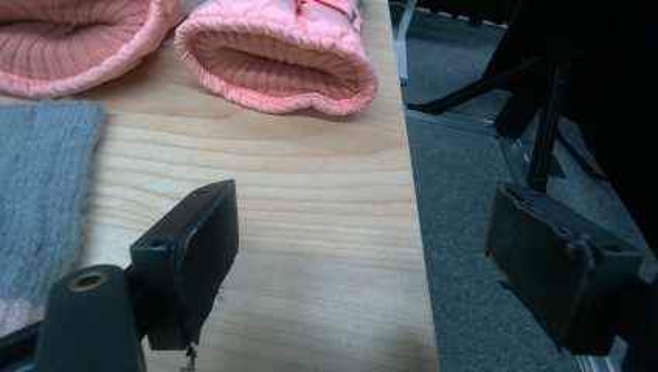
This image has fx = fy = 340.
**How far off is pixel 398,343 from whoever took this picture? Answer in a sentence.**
It's 11.4 cm away.

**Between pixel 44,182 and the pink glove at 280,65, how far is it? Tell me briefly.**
About 11.4 cm apart.

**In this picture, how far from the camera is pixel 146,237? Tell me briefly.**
Estimated at 6.7 cm.

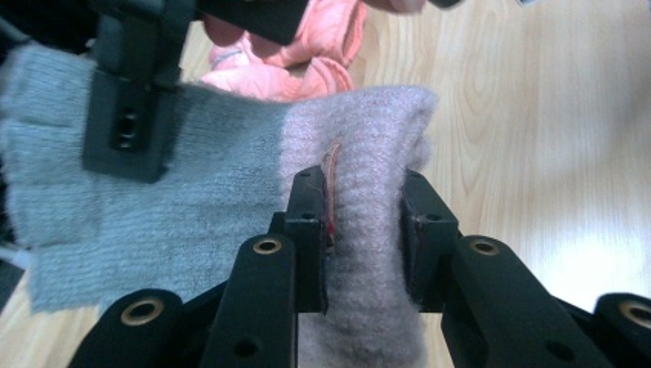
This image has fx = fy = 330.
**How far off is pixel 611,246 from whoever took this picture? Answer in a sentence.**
It's 21.5 cm away.

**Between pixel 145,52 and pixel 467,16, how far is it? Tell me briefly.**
About 34.8 cm apart.

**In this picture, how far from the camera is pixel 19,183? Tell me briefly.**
Estimated at 12.1 cm.

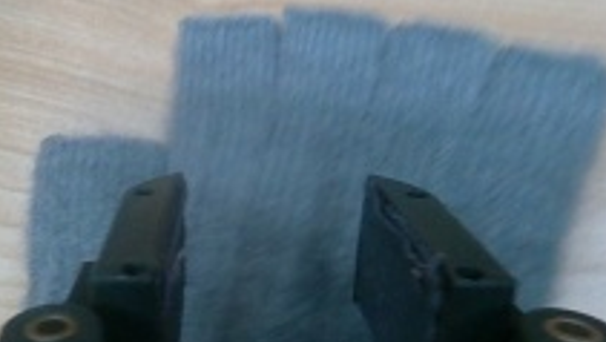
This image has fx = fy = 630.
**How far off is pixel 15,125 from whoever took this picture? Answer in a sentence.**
It's 14.7 cm away.

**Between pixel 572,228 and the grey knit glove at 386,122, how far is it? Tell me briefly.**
About 4.4 cm apart.

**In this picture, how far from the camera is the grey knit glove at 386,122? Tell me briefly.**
Estimated at 12.5 cm.

